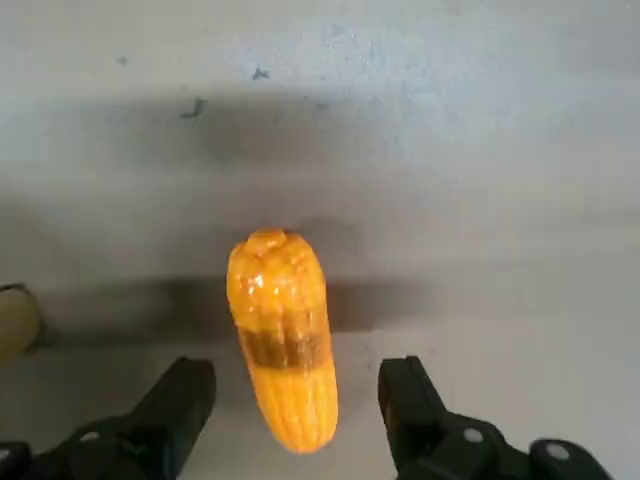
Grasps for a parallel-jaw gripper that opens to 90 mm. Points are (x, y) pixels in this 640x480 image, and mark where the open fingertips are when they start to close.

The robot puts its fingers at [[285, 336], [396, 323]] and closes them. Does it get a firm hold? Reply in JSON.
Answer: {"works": false, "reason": "finger_hits_object"}

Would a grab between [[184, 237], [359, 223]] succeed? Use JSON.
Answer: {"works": false, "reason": "slips"}

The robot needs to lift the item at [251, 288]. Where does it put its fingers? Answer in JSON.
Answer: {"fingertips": [[231, 342], [350, 329]]}

